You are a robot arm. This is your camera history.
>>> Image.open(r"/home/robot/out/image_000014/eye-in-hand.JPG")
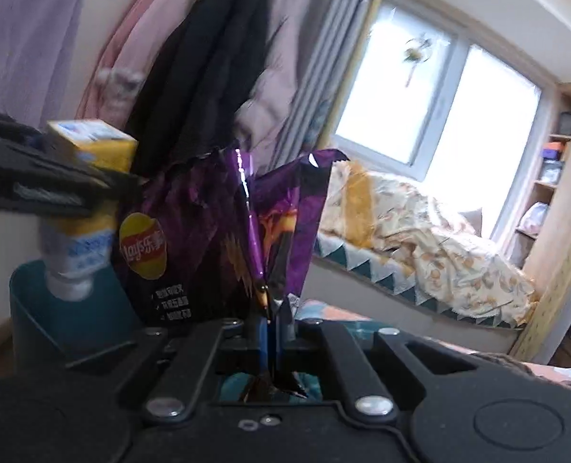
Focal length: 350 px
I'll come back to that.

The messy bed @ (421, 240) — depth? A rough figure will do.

approximately 1.6 meters

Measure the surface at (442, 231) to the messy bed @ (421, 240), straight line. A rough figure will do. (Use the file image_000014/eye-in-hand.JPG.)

approximately 0.2 meters

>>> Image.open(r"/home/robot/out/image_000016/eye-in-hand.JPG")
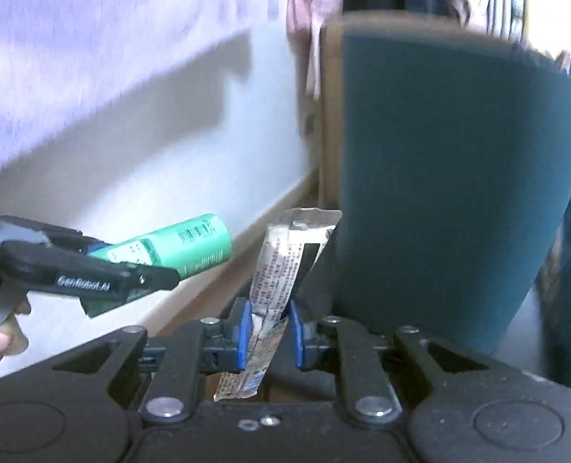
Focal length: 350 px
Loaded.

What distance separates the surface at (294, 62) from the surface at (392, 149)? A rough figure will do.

approximately 1.1 meters

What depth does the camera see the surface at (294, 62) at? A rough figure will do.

approximately 1.3 meters

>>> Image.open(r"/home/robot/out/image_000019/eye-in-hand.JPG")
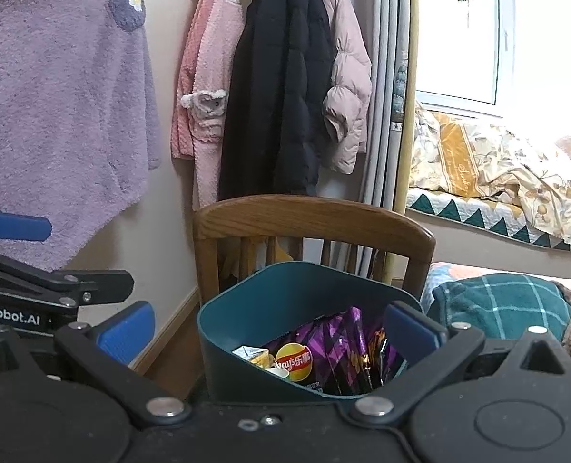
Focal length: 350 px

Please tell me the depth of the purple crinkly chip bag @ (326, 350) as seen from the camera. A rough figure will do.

approximately 0.4 meters

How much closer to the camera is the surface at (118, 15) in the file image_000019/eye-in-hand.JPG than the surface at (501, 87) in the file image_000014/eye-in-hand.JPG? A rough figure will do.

1.5 meters

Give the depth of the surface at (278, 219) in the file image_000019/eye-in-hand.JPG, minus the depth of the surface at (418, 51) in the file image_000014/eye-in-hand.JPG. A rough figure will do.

-1.4 meters

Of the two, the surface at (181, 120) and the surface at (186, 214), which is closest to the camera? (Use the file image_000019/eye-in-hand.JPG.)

the surface at (181, 120)

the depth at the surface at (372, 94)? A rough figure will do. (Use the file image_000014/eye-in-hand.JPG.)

approximately 2.1 meters

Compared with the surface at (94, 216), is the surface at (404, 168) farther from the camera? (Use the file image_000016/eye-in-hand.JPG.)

no

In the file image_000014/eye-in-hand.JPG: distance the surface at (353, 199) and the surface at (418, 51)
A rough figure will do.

approximately 1.2 meters

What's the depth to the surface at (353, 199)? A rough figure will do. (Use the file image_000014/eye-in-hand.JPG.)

approximately 1.8 meters

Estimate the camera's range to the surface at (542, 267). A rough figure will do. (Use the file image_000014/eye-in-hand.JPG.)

approximately 1.8 meters

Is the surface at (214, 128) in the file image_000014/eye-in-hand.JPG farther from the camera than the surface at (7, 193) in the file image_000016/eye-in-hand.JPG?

yes

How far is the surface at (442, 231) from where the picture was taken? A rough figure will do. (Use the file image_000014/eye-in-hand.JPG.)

approximately 1.7 meters

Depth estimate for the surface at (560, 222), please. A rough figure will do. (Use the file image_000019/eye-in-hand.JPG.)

approximately 1.4 meters

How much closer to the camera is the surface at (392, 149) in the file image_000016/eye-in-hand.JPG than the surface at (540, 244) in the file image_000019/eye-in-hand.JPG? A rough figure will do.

1.1 meters

